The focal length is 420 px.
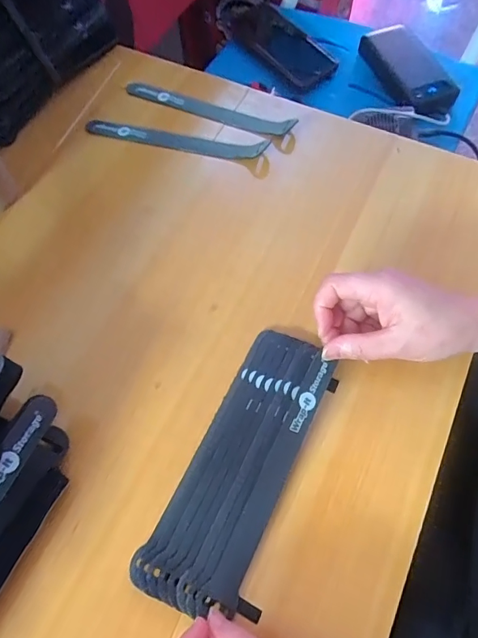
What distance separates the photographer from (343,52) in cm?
71.4

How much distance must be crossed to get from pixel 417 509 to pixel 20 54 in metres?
0.59

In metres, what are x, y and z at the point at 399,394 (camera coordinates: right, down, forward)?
(0.123, 0.058, 0.318)

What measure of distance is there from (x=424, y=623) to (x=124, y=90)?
0.61 m

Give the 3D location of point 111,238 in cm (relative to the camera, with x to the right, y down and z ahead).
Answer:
(-13.2, -8.3, 43.1)

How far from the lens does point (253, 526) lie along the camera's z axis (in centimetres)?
29.0

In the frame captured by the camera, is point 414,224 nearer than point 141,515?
No

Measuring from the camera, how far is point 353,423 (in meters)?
0.32

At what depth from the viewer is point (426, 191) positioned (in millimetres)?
423

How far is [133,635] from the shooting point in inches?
10.19

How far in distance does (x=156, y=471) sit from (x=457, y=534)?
253 millimetres

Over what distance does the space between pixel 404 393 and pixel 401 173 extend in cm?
23.6

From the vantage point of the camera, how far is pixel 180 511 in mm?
291

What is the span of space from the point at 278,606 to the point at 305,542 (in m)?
0.04

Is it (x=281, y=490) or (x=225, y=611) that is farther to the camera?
(x=281, y=490)

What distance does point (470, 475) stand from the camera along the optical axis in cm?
35.9

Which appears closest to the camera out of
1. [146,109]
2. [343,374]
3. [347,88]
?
[343,374]

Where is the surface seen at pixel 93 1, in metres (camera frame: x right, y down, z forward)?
(-0.186, -0.406, 0.532)

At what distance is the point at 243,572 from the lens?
27.8 centimetres

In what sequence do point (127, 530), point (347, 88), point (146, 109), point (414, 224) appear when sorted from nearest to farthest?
point (127, 530), point (414, 224), point (146, 109), point (347, 88)

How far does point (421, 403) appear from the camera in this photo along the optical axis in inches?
12.34

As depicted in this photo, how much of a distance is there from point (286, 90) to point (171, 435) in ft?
1.83
